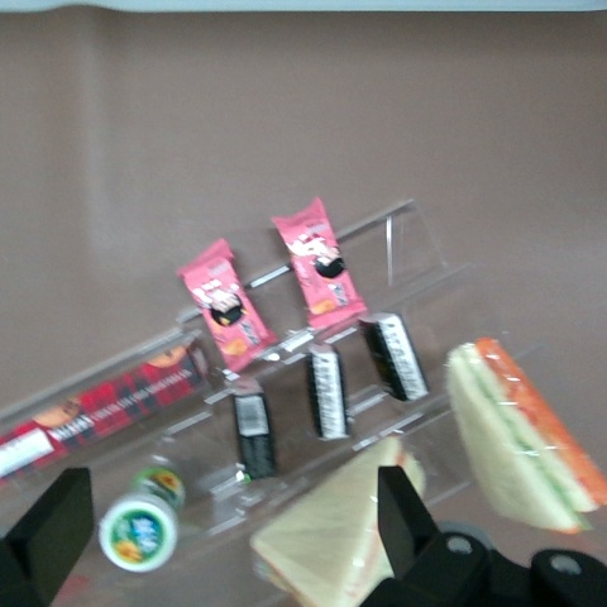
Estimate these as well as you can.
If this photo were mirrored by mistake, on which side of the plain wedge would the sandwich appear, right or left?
Left.

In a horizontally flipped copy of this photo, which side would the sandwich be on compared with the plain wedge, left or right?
Left.

